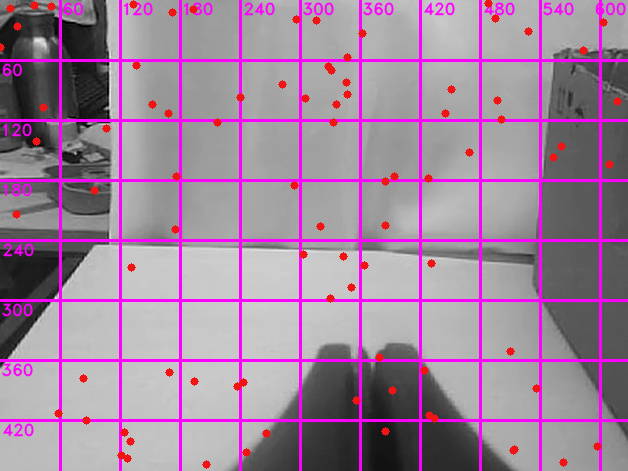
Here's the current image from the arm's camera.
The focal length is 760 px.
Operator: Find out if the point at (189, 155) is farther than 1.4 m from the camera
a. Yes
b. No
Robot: b. No
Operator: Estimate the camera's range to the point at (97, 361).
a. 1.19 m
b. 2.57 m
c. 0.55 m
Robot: c. 0.55 m
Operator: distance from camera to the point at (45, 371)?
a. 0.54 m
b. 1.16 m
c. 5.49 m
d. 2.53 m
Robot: a. 0.54 m
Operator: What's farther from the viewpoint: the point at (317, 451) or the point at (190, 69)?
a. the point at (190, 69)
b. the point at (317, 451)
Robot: a. the point at (190, 69)
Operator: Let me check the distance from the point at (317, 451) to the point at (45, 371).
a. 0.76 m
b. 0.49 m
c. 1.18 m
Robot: b. 0.49 m
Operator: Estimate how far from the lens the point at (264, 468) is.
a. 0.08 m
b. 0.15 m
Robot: a. 0.08 m
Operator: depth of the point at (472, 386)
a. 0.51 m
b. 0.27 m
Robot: a. 0.51 m
